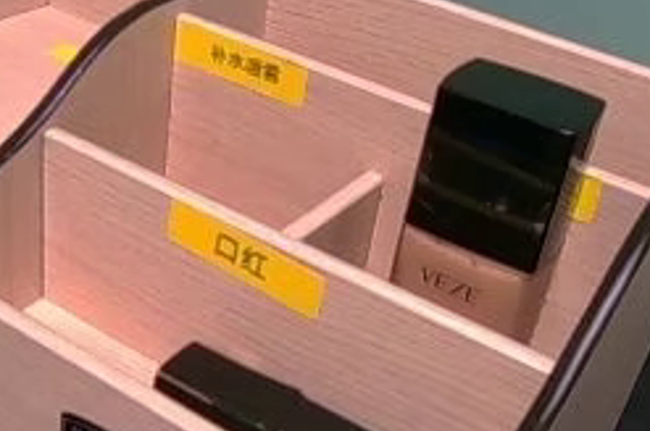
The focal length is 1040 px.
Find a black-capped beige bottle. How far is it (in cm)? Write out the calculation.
Location: (511, 135)
Endpoints: (416, 172), (567, 219)
Span in the image = √((567 − 416)² + (219 − 172)²) = 158 px
True span ≈ 3.9 cm
Depth = focal length × true span ÷ span in the image = 1040 × 3.9 ÷ 158 = 25.7 cm
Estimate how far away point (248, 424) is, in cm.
26.7
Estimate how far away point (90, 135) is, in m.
0.316
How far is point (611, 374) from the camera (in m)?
0.276
